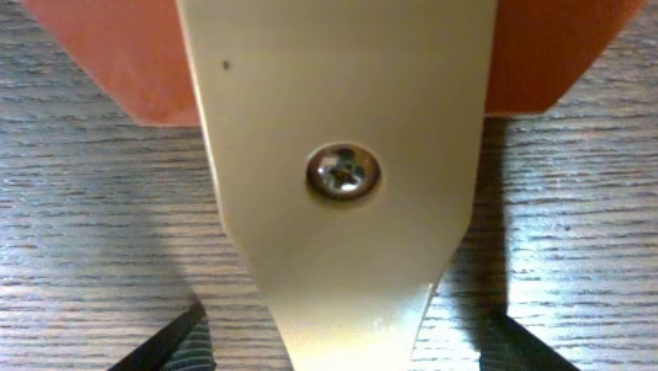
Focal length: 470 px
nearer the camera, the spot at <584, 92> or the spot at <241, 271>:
spot at <584, 92>
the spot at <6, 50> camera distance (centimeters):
7.0
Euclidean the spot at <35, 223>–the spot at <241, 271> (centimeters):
3.8
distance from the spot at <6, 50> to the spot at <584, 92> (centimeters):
8.7
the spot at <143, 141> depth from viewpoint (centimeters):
7.7
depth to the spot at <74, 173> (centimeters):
8.1
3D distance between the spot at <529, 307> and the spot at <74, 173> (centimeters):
8.8
